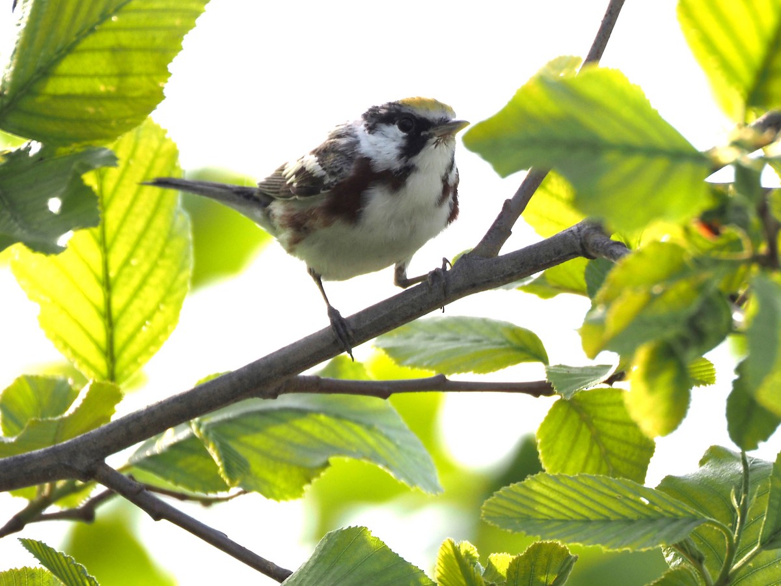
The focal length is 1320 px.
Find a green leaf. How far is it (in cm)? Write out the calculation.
Pixel: (289, 445)
Endpoints: (133, 456), (418, 440)
Apparent size = √((418 - 133)² + (456 - 440)²) = 285 px
Physical size ≈ 8.0 cm
Distance = focal length × physical size / apparent size = 1320 × 8.0 / 285 = 37.1 cm
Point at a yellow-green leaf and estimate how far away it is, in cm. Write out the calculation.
Pixel: (117, 266)
Endpoints: (84, 372), (159, 128)
Apparent size = √((159 - 84)² + (372 - 128)²) = 255 px
Physical size ≈ 7.1 cm
Distance = focal length × physical size / apparent size = 1320 × 7.1 / 255 = 36.8 cm
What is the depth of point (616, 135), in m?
0.213
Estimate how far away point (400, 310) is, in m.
0.326
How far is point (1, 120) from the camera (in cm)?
29.8
